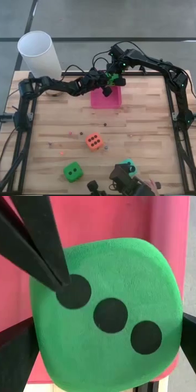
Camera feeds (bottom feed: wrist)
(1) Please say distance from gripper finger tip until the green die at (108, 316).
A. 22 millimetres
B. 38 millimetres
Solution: A
